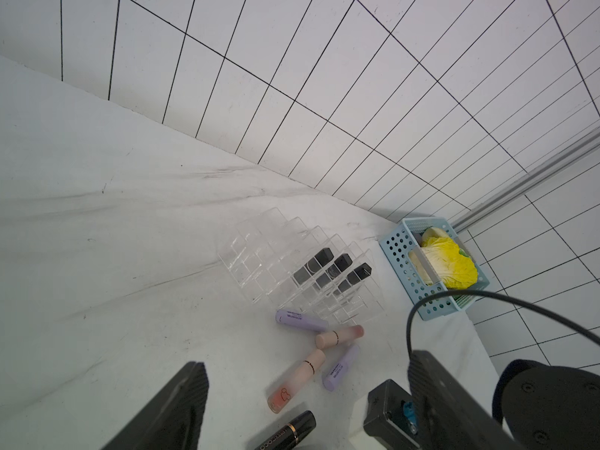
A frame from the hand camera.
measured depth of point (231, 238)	37.0 centimetres
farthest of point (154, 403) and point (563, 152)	point (563, 152)
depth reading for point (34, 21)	31.0 centimetres
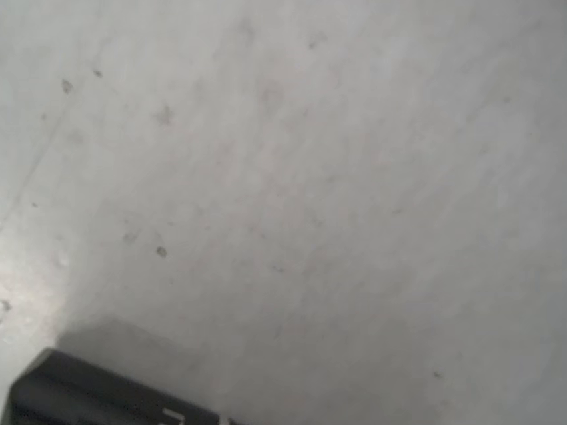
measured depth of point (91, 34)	7.5 centimetres
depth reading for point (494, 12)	8.1 centimetres
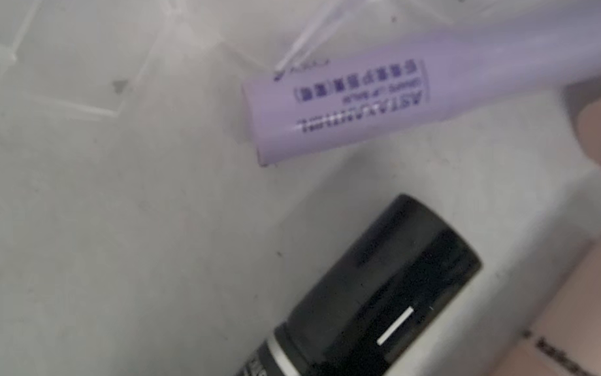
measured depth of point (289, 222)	9.7 centimetres
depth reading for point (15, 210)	8.5 centimetres
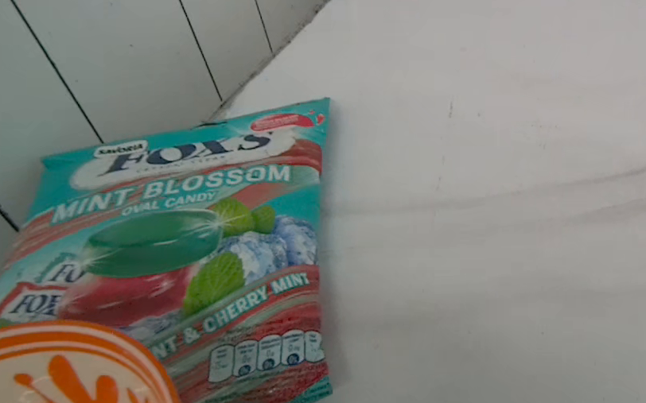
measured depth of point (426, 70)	33.1 centimetres
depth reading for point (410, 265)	24.9 centimetres
